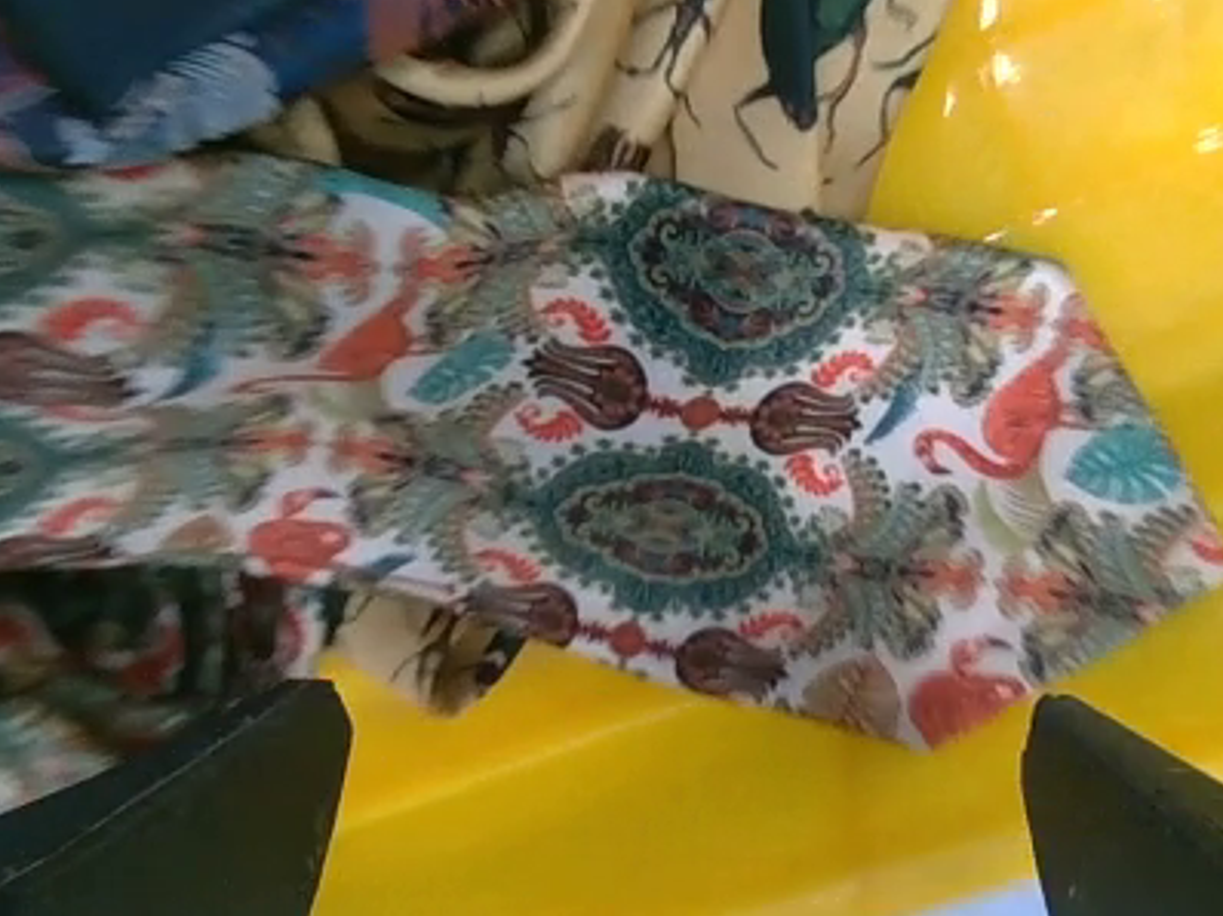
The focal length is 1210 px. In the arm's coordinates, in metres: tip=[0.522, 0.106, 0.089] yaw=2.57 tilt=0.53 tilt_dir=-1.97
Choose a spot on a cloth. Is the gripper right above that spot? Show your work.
Cloth: pixel (729, 450)
Going straight down, the gripper lands at: (706, 607)
Offset right in the image ≈ 0.003 m
Offset up in the image ≈ 0.025 m
Image right, in the arm's axes = (cos(yaw), sin(yaw)) = (cos(2.57), sin(2.57)) = (-0.841, 0.541)
Image up, in the arm's axes = (-sin(yaw), cos(yaw)) = (-0.541, -0.841)
Move = offset right × image right + offset up × image up = 0.003 × (-0.841, 0.541) + 0.025 × (-0.541, -0.841) = (-0.016, -0.019) m
Goal = tip + move = (0.522, 0.106) + (-0.016, -0.019) = (0.506, 0.087) m
Length of the move = √((-0.016)² + (-0.019)²) = 0.025 m
Lined up (within 0.02 m)? 0.025 ≥ 0.02, so no
